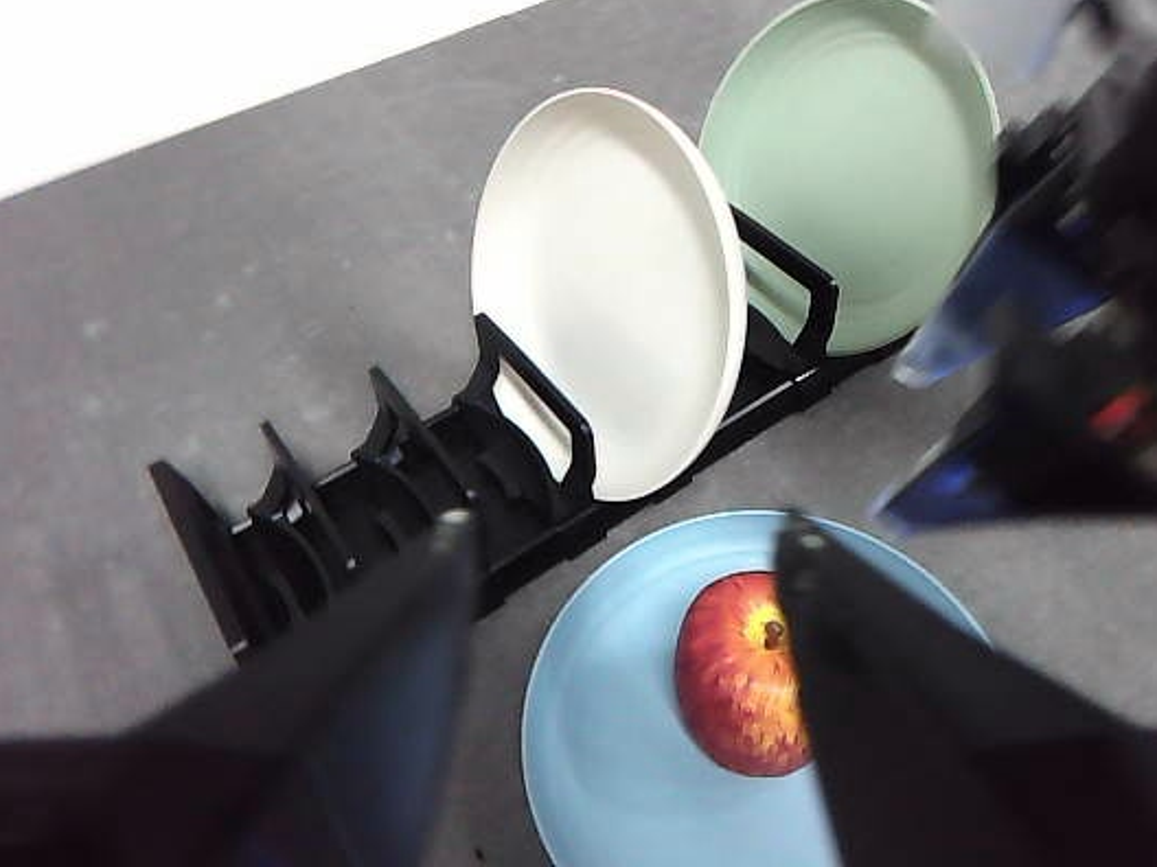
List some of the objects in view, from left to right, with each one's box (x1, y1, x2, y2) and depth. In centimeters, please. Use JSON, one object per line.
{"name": "black dish rack", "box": [151, 210, 896, 659], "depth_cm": 47.3}
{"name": "white plate", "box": [471, 90, 747, 501], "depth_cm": 49.5}
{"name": "light blue plate", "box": [522, 510, 984, 867], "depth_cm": 40.8}
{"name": "red apple", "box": [675, 571, 811, 777], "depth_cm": 37.2}

